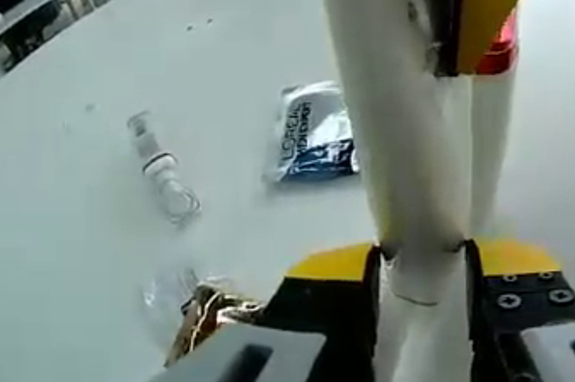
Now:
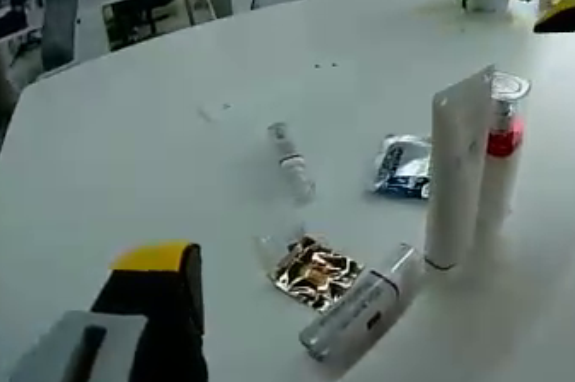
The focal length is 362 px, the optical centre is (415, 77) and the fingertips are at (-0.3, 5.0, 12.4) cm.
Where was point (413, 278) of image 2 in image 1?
[391, 313]
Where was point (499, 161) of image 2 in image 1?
[492, 85]
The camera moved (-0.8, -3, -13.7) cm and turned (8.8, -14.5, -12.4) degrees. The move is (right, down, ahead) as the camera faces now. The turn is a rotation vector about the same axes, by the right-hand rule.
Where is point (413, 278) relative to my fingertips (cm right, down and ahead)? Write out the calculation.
Same point in image 1: (391, 313)
Lens distortion: noticeable, but triangulation still works here
With the camera's turn undone = (391, 313) rotated by (-8.8, 14.5, 12.4) degrees = (422, 398)
Parallax in y = 398 - 278 = 120 px
Pixels from centre = 398 - 77 = 321 px
Depth = (focal length × move down - pixels from centre × move ahead) / parallax = (362 × (-3) - 321 × (-13.7)) / 120 = (-1086 - (-4397.7)) / 120 = 3311.7 / 120 = 27.6 cm
Right of the camera ≈ -0.2 cm
Down from the camera ≈ 17.2 cm
Offset = (right, down, depth) - fingertips = (-0.2, 17.2, 27.6) - (-0.3, 5.0, 12.4) = (0.1, 12.2, 15.2) cm
Between the fingers? no
